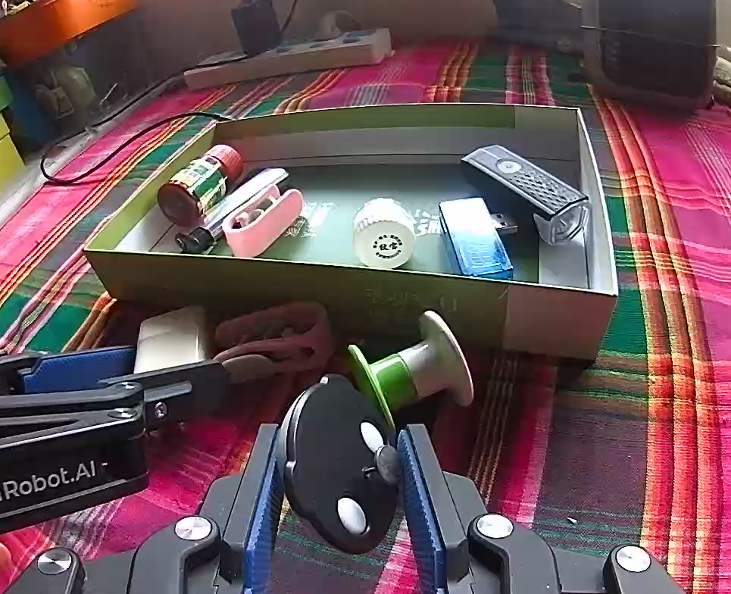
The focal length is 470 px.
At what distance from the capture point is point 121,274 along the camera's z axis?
0.690 ft

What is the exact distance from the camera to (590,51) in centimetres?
31.7

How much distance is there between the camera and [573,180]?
0.235 m

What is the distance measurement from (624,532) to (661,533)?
0.013 meters

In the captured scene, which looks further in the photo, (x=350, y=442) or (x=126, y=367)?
(x=126, y=367)

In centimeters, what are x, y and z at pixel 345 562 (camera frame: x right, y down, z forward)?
(-0.5, 8.0, 12.4)

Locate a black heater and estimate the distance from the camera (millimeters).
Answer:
(651,26), 267 millimeters

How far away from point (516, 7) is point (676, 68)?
234mm

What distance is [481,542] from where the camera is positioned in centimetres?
7.3

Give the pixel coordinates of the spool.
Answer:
(409, 375)

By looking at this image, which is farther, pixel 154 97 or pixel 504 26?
pixel 154 97

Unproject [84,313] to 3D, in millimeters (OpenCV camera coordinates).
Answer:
(-160, 8, 233)

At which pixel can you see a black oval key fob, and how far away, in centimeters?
(341, 466), 10.4 centimeters

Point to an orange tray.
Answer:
(60,15)

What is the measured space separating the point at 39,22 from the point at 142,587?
0.686 metres

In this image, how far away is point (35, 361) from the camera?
148 millimetres

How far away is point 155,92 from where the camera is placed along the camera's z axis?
57.4 centimetres

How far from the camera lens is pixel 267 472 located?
0.313 feet

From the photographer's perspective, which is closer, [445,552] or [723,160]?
[445,552]

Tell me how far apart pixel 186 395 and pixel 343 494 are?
0.063 metres

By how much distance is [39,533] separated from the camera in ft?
0.451
